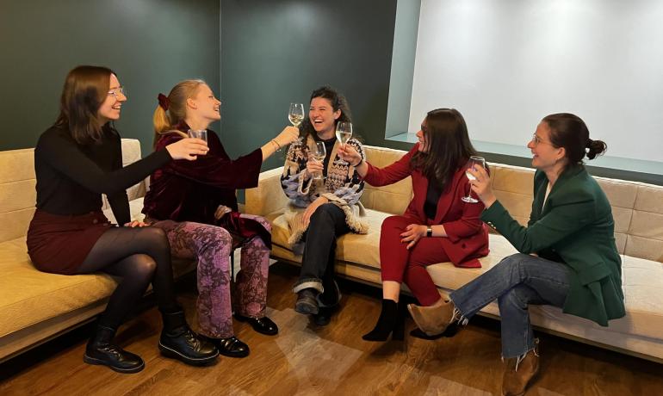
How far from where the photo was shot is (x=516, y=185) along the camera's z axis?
3.13 m

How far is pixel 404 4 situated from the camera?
389cm

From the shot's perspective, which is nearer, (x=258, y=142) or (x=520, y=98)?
(x=520, y=98)

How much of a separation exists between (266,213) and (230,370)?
3.85 feet

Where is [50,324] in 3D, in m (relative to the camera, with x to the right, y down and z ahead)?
(-1.17, 0.52, 2.21)

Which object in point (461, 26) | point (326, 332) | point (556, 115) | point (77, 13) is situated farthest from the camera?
point (461, 26)

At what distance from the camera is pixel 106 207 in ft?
10.1

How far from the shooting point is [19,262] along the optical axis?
2.35 m

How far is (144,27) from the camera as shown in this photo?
12.8 feet

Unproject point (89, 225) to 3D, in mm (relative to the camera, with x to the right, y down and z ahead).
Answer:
(-1037, 120, 2291)

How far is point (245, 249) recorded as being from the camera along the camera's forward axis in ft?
8.91

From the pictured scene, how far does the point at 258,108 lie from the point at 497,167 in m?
2.20

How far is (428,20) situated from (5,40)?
9.43 ft

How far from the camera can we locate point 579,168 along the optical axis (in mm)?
2256

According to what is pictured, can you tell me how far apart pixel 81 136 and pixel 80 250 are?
47 centimetres

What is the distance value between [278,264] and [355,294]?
66 cm

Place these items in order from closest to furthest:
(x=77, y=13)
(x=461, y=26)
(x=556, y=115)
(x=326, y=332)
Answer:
(x=556, y=115) → (x=326, y=332) → (x=77, y=13) → (x=461, y=26)

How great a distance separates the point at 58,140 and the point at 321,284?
1.33 metres

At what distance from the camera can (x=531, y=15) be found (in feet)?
12.4

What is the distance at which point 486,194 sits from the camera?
7.34ft

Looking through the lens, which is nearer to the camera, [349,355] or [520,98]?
[349,355]

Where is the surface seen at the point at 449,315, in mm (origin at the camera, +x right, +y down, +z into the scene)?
(528, 528, 2398)

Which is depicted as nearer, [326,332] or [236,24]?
[326,332]
